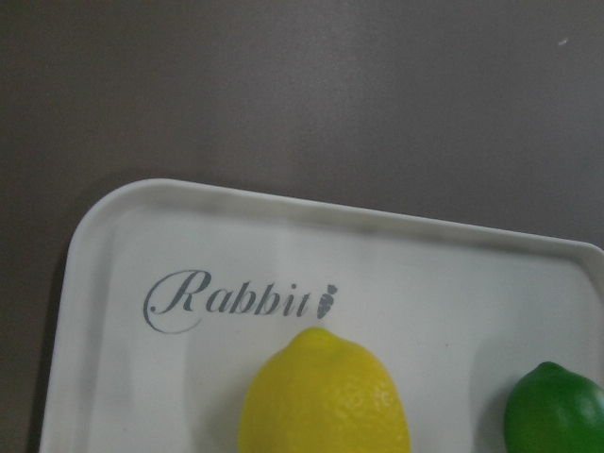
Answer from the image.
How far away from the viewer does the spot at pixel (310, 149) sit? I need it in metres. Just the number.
0.219
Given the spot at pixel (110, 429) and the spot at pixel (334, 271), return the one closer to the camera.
spot at pixel (110, 429)
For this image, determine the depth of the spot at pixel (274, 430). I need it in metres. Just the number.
0.143
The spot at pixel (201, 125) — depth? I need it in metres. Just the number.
0.201
